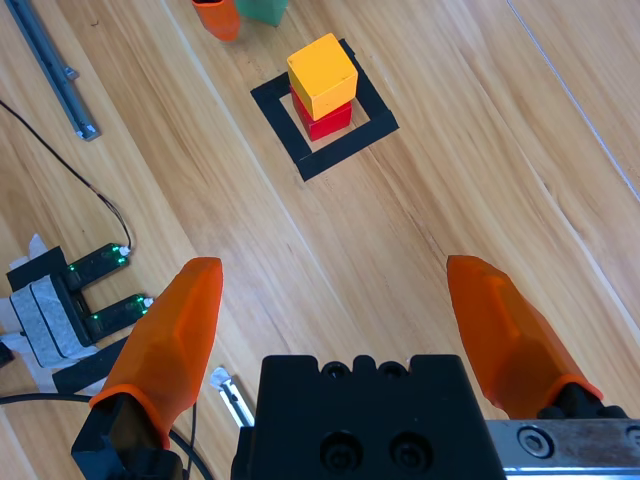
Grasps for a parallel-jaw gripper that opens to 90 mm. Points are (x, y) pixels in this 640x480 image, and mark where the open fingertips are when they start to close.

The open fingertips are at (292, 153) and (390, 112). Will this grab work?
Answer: No

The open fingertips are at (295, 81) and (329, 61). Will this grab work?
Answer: No

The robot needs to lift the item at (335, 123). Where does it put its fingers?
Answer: [[287, 105], [359, 70]]

